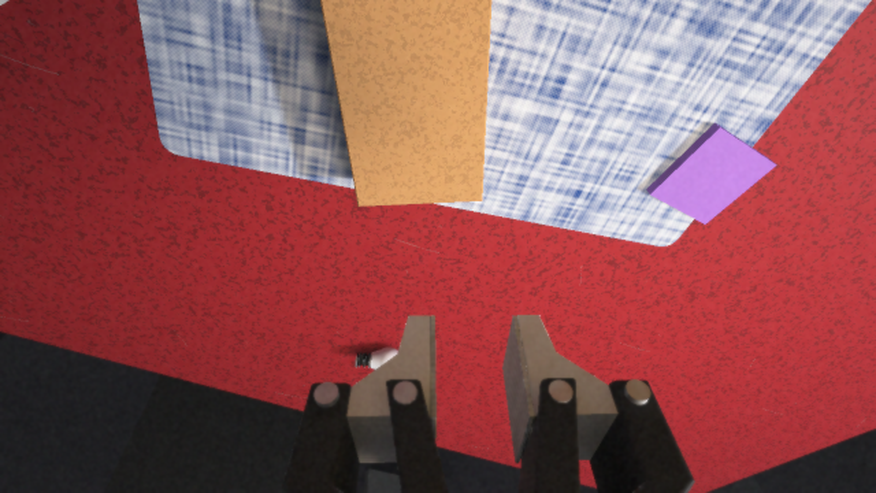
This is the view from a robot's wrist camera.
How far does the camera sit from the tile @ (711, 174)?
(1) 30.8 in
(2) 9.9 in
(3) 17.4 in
(2)
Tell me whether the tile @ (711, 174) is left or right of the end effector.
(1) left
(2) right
(2)
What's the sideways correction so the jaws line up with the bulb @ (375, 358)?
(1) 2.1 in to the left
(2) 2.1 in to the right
(1)
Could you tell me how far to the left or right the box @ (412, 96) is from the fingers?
0.7 in to the left
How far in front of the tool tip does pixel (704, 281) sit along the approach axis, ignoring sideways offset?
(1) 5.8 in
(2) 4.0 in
(1)
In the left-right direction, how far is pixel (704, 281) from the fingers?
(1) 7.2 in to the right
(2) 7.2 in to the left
(1)
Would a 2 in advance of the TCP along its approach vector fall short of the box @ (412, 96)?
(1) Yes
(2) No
(1)
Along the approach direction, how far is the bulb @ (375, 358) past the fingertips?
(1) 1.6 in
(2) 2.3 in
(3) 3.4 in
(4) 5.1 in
(4)
